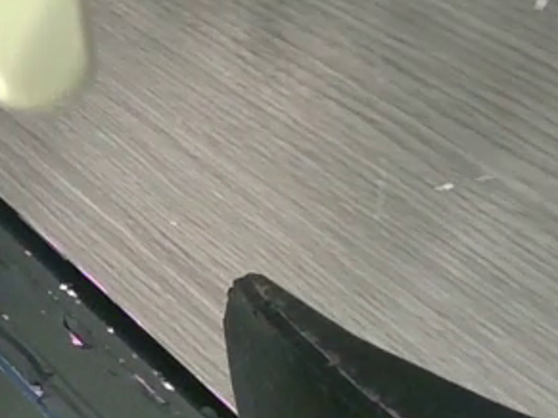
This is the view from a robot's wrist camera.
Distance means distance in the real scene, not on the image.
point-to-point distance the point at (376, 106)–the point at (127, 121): 9.7 cm
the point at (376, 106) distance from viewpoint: 26.8 cm
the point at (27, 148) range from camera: 34.0 cm
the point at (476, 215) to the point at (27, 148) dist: 18.0 cm
